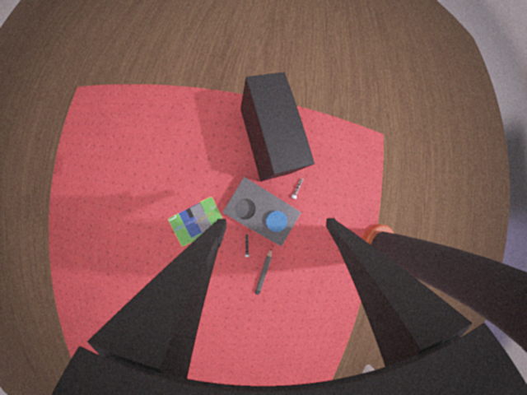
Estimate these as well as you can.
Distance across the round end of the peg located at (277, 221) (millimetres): 34 mm
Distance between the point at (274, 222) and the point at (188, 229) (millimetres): 144 mm
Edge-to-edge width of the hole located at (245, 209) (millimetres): 34 mm
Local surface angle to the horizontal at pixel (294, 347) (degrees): 0°
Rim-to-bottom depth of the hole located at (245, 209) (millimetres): 13 mm
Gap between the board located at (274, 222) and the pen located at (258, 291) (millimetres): 12 mm
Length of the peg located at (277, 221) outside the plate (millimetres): 9 mm
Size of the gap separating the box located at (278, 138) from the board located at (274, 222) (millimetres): 9 mm
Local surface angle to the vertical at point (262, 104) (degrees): 90°
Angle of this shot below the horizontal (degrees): 80°
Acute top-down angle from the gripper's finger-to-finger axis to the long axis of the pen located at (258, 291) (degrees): 73°
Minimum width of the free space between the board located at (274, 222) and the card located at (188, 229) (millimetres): 5 mm
